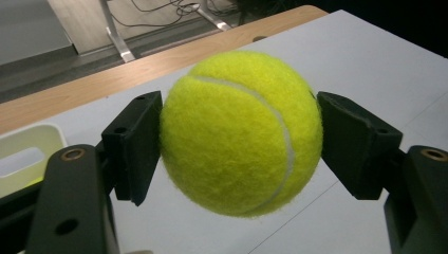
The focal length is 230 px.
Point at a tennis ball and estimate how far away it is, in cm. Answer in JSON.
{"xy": [241, 124], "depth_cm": 7.9}
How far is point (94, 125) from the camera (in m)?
0.323
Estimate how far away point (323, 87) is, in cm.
38.6
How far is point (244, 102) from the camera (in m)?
0.079
